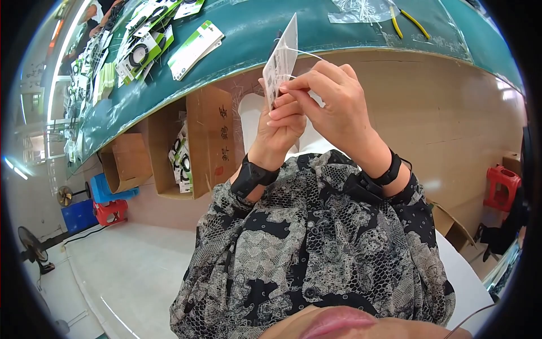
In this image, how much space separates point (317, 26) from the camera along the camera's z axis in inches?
11.21

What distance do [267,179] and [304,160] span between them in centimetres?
13.6

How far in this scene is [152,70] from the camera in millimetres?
431

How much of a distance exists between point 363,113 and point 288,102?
9.7 cm

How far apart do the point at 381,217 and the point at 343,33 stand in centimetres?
38.0

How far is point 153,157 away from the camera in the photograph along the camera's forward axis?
836mm

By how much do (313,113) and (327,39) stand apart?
24.9 cm

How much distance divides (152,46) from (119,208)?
2.480m

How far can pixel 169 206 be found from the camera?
1.561 meters

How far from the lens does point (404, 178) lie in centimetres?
22.8

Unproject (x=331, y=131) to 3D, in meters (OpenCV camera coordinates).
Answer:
(0.070, -0.039, 0.186)

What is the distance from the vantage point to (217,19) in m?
0.341

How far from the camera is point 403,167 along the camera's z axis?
23.7 cm

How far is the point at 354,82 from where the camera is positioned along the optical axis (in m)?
0.165

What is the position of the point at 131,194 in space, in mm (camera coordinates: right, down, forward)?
(-1537, 316, 1449)

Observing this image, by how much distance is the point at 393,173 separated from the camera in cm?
20.9

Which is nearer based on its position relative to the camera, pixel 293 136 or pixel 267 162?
pixel 293 136

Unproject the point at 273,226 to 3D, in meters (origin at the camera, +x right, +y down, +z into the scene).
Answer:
(0.005, 0.089, 0.241)

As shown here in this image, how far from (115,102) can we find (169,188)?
0.590m
